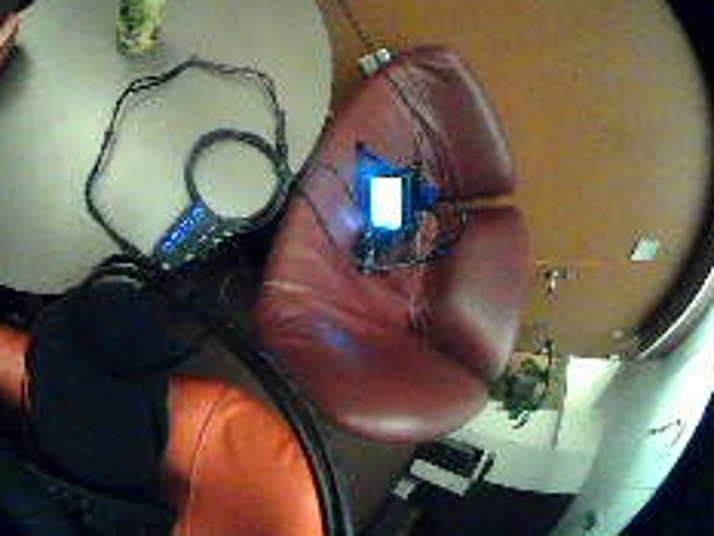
Question: Could you estimate how far point column 203, row 148 is from the camera?
Answer: About 24.9 cm.

Question: What depth does the camera see point column 280, row 65 at?
Answer: About 30.8 cm.

Question: What's nearer the camera in this picture, point column 240, row 102 or point column 154, row 154?
Answer: Point column 154, row 154.

